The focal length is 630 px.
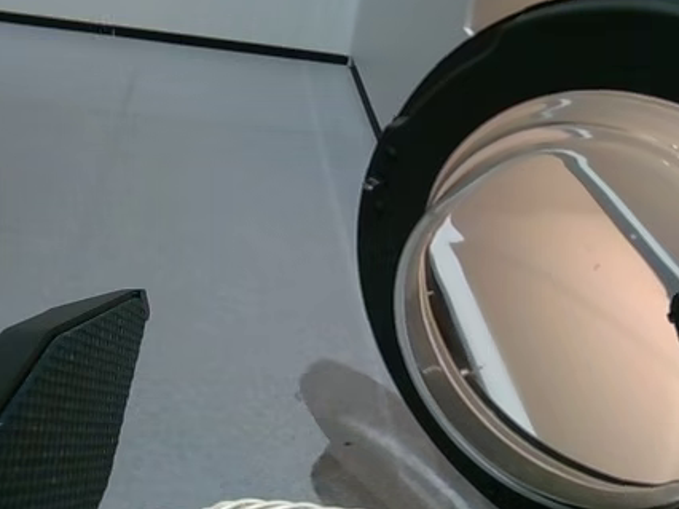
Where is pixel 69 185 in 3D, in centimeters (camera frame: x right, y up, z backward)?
(-45.5, 11.5, -105.4)

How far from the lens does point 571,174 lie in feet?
1.252

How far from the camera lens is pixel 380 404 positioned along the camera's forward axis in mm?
834

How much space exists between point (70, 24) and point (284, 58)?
0.554 metres

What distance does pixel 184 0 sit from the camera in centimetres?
161.0

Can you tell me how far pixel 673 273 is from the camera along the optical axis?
1.159 ft

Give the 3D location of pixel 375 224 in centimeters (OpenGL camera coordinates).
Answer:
(3.1, 2.6, -53.7)

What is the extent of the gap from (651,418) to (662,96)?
0.187 m

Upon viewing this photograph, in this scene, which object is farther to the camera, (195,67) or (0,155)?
(195,67)

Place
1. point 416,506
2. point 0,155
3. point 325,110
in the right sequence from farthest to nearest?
point 325,110 → point 0,155 → point 416,506

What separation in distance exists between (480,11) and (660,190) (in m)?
0.722

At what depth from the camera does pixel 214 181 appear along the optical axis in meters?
1.161

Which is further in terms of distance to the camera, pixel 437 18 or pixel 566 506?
pixel 437 18

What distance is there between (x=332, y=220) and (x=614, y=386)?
2.603 feet

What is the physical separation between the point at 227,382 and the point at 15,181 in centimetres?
53.7

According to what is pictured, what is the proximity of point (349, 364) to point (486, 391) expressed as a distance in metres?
0.466

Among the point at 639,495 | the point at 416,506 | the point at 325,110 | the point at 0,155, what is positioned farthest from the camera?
the point at 325,110

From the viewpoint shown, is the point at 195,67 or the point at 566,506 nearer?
the point at 566,506

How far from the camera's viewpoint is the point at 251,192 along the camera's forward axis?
3.800 feet

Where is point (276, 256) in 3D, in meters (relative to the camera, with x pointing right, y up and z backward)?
(-0.102, -0.003, -1.025)

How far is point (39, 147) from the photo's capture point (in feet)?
3.691

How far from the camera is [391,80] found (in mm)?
1367

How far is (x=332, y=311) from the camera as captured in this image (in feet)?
3.116
